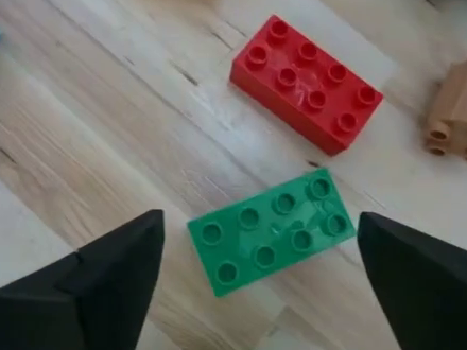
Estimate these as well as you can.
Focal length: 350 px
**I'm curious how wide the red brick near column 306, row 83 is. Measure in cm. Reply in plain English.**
Roughly 3.6 centimeters.

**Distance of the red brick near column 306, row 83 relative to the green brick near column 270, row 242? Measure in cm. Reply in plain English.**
That's roughly 7.2 centimeters.

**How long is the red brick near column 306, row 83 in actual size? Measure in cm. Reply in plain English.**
Looks like 6.3 centimeters.

